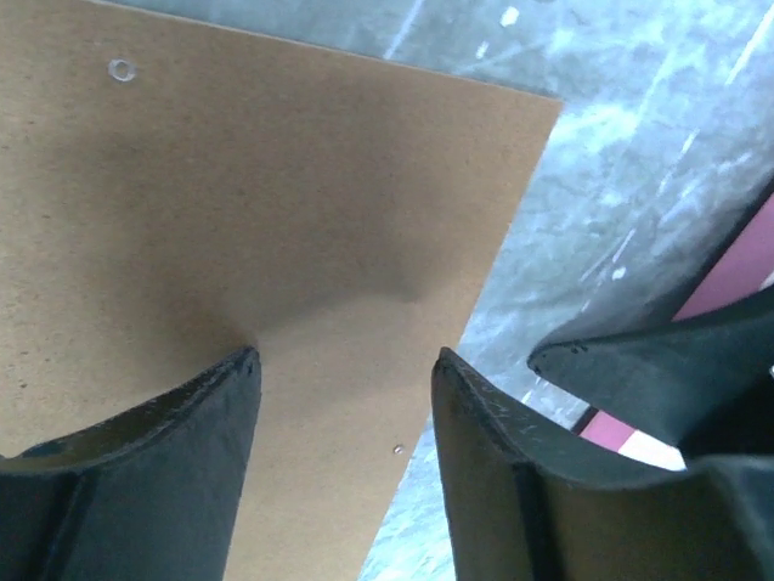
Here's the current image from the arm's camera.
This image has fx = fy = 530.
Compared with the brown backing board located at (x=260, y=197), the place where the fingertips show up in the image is lower.
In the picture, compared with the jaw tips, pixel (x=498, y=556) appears lower.
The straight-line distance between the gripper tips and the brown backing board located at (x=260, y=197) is 2.0 inches.
